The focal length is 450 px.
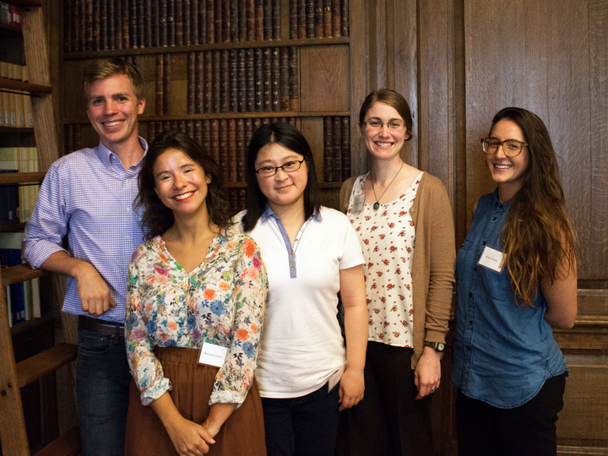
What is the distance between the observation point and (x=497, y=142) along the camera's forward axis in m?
1.62

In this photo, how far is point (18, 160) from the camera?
2609mm

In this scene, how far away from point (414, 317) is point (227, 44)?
1.74 metres

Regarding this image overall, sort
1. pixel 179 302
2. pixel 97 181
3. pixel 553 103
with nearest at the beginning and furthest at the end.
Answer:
1. pixel 179 302
2. pixel 97 181
3. pixel 553 103

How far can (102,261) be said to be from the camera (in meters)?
1.72

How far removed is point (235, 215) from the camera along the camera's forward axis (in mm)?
1719

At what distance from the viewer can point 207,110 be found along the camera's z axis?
252 cm

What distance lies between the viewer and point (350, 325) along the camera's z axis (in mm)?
1613

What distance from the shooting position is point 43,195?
1767 millimetres

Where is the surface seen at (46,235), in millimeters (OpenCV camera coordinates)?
(-1029, 29, 1774)

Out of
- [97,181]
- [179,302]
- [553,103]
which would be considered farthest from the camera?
[553,103]

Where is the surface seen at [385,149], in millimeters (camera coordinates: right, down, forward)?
(331, -321, 1823)

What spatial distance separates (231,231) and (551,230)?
42.2 inches

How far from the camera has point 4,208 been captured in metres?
2.52

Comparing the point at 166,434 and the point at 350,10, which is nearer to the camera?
the point at 166,434

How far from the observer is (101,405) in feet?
5.52

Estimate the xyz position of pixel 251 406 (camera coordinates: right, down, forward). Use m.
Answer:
(-0.17, 0.56, 1.40)

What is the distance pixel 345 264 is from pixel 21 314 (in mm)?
2093

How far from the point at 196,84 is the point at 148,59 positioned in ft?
1.13

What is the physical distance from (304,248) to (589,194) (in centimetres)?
157

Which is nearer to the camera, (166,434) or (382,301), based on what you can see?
(166,434)

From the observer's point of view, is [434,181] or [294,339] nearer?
[294,339]

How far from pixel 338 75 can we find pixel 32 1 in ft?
4.79
